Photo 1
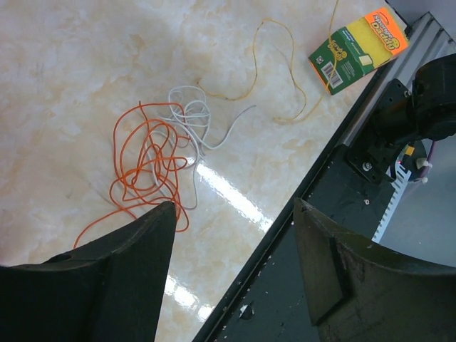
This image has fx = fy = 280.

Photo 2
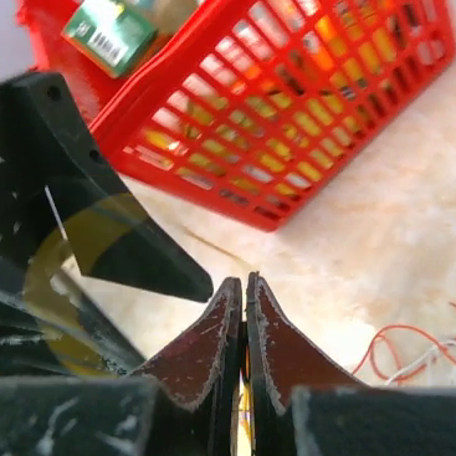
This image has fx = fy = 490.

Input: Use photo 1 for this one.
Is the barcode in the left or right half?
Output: right
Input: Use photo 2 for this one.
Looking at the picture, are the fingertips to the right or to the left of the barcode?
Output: right
